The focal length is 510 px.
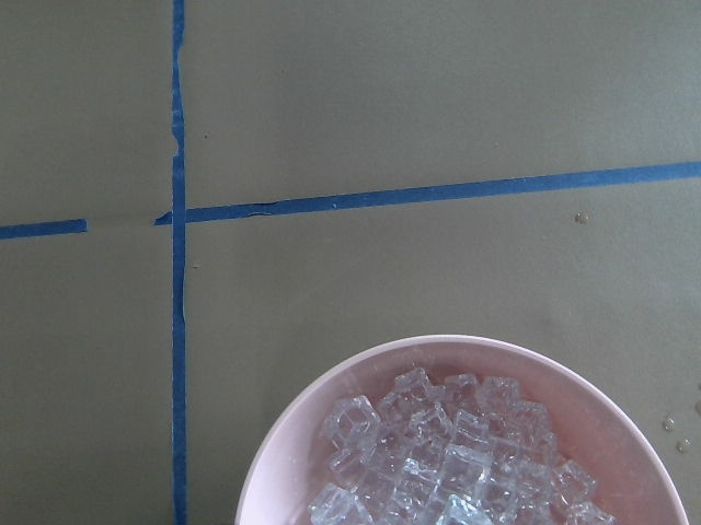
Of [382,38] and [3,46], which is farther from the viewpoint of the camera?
[3,46]

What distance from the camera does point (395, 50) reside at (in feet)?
1.190

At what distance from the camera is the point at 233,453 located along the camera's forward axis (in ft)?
1.120

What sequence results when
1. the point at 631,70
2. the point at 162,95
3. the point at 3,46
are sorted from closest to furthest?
the point at 631,70, the point at 162,95, the point at 3,46

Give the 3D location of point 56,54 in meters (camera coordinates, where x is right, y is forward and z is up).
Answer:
(-0.234, 0.399, 0.164)

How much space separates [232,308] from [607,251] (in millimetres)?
253

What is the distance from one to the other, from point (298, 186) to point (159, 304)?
0.427 feet

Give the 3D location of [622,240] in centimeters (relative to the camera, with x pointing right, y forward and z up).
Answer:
(17.5, 32.7, 1.3)

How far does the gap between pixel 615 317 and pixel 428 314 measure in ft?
0.384

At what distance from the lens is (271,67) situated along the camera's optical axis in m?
0.374

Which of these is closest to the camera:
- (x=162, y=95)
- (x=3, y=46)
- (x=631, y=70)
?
(x=631, y=70)

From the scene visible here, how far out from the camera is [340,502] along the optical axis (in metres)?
0.283

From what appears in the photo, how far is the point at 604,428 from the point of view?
238 millimetres

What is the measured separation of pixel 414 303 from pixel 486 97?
0.494 feet

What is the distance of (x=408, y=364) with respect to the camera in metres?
0.279

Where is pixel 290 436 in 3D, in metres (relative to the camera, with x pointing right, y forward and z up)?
(-0.032, 0.262, -0.091)

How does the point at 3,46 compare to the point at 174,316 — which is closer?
the point at 174,316

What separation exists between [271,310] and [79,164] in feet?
0.616

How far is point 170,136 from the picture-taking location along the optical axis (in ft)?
1.237

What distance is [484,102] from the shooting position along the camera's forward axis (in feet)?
1.146

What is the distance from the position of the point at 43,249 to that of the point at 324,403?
255 millimetres

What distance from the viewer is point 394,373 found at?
0.946ft
